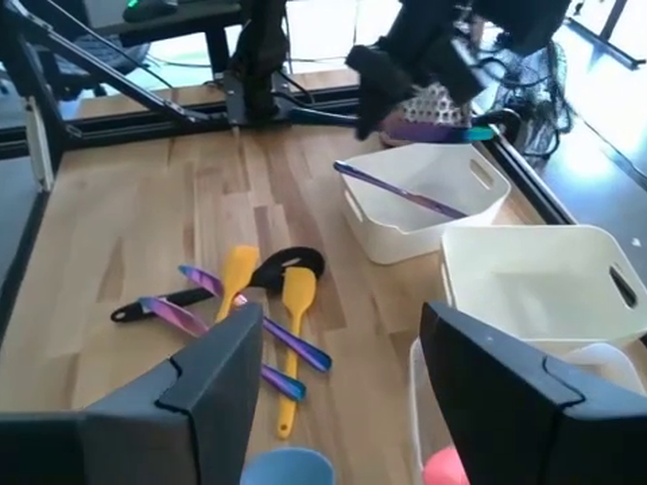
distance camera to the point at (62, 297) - 0.546 m
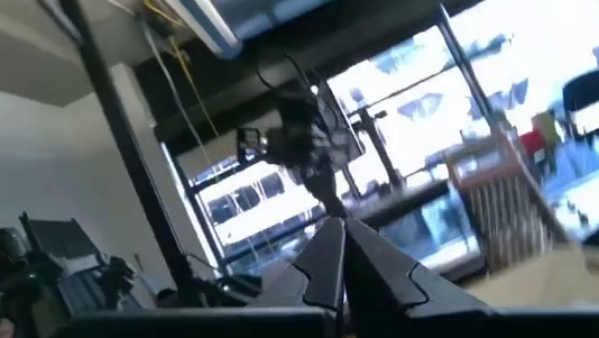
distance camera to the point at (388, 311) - 0.065 m
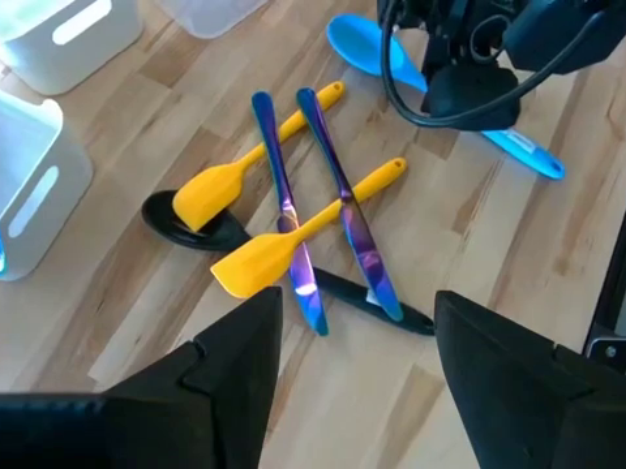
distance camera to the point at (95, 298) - 0.344 m
